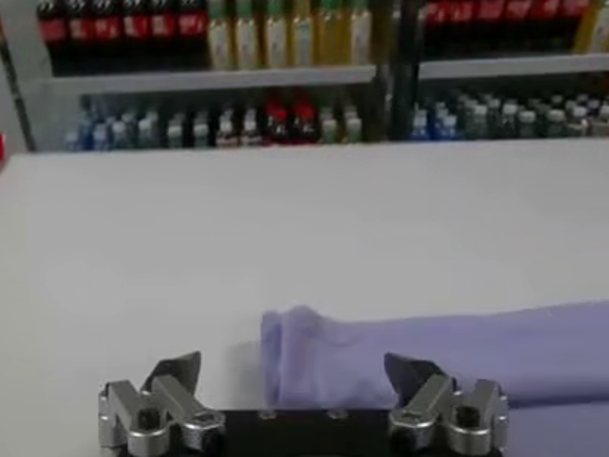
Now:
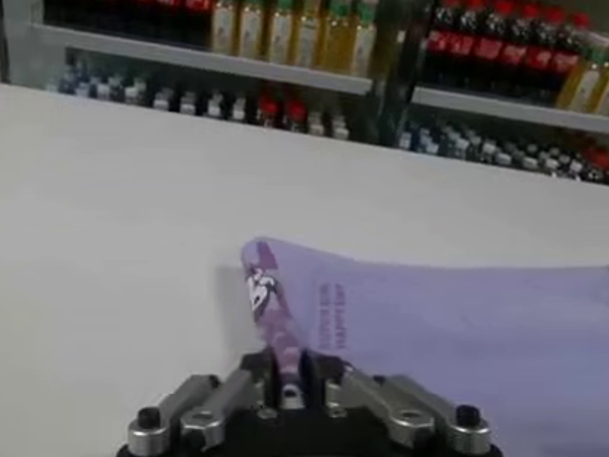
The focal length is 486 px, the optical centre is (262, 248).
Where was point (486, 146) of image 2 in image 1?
[506, 107]
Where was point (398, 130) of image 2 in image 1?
[411, 109]
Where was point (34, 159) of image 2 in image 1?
[50, 226]
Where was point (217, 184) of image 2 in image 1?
[220, 218]
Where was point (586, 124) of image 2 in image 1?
out of view
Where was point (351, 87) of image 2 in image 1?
[356, 76]
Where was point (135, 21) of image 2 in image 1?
[136, 57]
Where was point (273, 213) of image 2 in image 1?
[275, 239]
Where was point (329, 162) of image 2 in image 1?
[327, 173]
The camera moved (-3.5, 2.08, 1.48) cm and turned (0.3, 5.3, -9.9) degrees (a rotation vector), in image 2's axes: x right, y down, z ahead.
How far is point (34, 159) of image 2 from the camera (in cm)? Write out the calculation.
In image 1: (50, 226)
Lens distortion: small
Without the rotation = (50, 226) rotated by (-0.3, -5.3, 9.9) degrees = (2, 186)
Shift in x = 2 - 34 = -32 px
Pixels from centre = 2 - 262 = -260 px
Depth = (focal length * move right - pixels from centre * move ahead) / shift = (486 * (-3.5) - (-260) * 1.48) / (-32) = (-1701 - (-384.8)) / (-32) = -1316.2 / (-32) = 41.1 cm
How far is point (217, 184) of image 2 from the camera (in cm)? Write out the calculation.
In image 1: (220, 218)
Lens distortion: small
Without the rotation = (220, 218) rotated by (-0.3, -5.3, 9.9) degrees = (180, 209)
Shift in x = 180 - 217 = -37 px
Pixels from centre = 180 - 262 = -82 px
Depth = (focal length * move right - pixels from centre * move ahead) / shift = (486 * (-3.5) - (-82) * 1.48) / (-37) = (-1701 - (-121.36)) / (-37) = -1579.64 / (-37) = 42.7 cm
